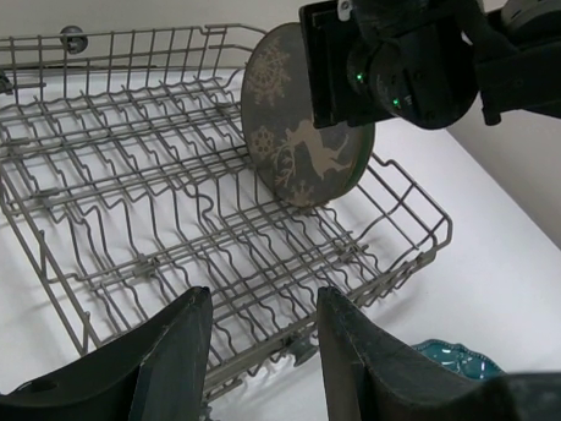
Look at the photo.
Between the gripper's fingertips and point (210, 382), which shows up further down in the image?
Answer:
In the image, point (210, 382) appears further down.
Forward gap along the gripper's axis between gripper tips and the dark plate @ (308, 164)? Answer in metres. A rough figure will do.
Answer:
0.35 m or so.
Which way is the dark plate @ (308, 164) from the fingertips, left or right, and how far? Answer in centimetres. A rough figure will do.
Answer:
Roughly 4 cm right for the dark plate @ (308, 164).
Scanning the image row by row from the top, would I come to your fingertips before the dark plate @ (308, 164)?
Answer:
No.
